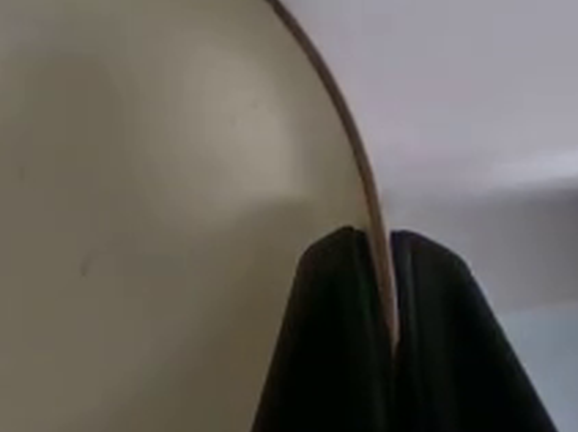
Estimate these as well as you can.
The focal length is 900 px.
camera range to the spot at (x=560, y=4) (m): 0.170
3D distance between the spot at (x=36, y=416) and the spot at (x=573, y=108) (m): 0.112
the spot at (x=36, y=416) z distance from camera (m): 0.155
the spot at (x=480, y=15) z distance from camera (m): 0.172
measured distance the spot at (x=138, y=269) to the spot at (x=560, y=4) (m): 0.092
